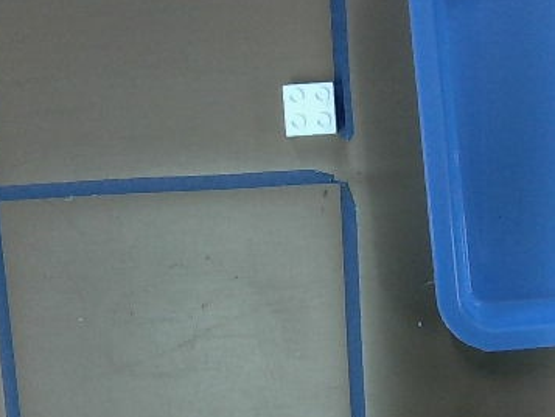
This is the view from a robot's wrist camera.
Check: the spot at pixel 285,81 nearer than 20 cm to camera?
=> no
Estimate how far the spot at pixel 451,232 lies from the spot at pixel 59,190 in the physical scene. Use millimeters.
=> 261 mm
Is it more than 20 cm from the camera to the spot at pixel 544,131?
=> yes
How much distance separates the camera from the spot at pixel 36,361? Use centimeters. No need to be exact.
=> 51 cm
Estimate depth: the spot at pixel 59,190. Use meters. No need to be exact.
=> 0.50 m
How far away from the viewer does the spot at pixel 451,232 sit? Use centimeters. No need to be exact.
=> 44 cm
